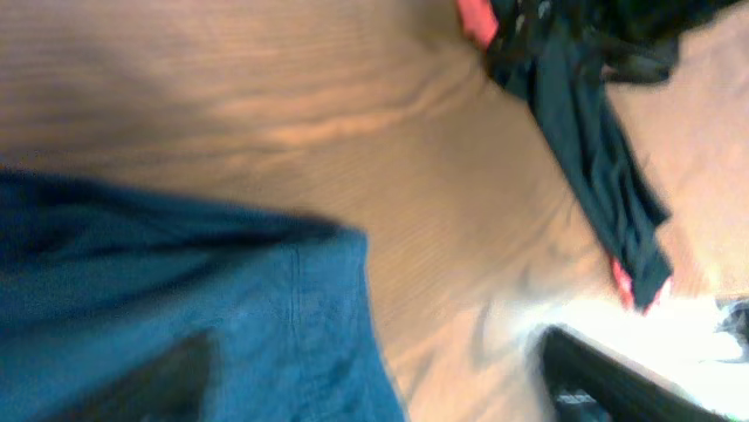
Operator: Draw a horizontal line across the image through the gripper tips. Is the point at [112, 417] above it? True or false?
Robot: false
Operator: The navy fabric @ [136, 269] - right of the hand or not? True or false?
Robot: false
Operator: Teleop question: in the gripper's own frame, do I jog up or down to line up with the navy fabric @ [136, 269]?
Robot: down
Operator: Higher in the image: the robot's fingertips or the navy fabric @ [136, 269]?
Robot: the navy fabric @ [136, 269]
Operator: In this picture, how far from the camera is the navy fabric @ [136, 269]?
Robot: approx. 20.0 centimetres
